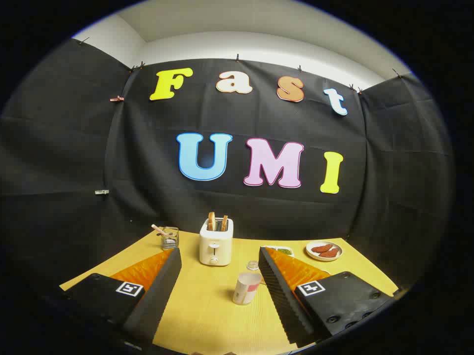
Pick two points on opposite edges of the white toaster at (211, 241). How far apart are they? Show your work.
Actual span ≈ 11.3 cm
Edges: (199, 241), (232, 242)
Apparent span = √((232 − 199)² + (242 − 241)²) = 33 px
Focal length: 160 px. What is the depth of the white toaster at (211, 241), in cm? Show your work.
Distance = focal length × actual span ÷ apparent span = 160 × 11.3 ÷ 33 = 54.8 cm
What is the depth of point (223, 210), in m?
0.907
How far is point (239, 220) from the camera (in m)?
0.909
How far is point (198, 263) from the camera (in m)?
0.568
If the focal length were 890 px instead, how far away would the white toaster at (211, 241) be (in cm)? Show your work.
Distance = focal length × actual span ÷ apparent span = 890 × 11.3 ÷ 33 = 304.8 cm
